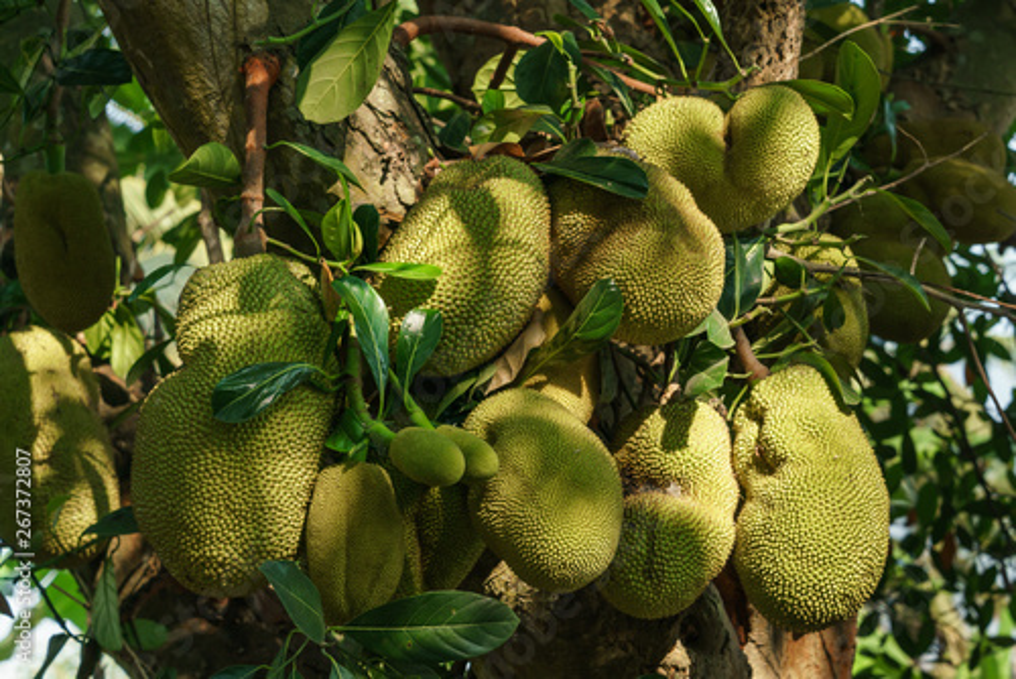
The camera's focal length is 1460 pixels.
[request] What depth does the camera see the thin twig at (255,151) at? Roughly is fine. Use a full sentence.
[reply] The thin twig at (255,151) appears at a camera distance of 1.6 metres.
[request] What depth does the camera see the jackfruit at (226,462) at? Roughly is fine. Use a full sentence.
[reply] The jackfruit at (226,462) appears at a camera distance of 1.4 metres.
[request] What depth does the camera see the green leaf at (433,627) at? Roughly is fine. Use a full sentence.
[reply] The green leaf at (433,627) appears at a camera distance of 1.4 metres.
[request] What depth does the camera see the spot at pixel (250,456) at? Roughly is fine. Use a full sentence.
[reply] The spot at pixel (250,456) appears at a camera distance of 1.4 metres.
